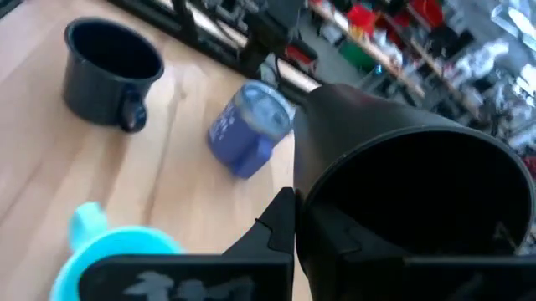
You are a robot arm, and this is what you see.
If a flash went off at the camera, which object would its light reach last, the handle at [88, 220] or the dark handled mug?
the dark handled mug

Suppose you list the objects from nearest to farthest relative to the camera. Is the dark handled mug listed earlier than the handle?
no

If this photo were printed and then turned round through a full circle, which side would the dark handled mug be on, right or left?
left

